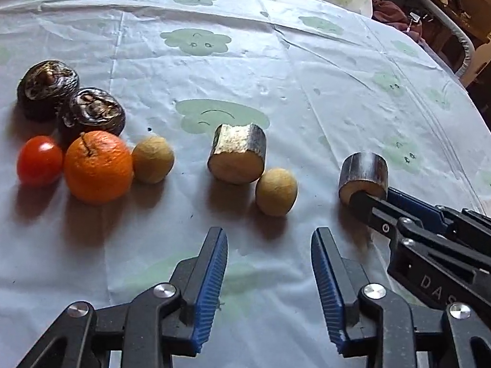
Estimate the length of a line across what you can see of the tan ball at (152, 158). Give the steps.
True size ≈ 2.6 cm
Endpoints: (150, 136), (156, 183)
Size in the image = √((156 - 150)² + (183 - 136)²) = 47 px
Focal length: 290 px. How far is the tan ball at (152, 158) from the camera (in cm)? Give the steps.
Depth = focal length × true size / size in the image = 290 × 2.6 / 47 = 16.0 cm
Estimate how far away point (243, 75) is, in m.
0.248
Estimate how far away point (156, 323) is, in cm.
6.0
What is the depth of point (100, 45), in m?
0.209
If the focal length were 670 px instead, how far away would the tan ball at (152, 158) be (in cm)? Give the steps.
Depth = focal length × true size / size in the image = 670 × 2.6 / 47 = 37.1 cm
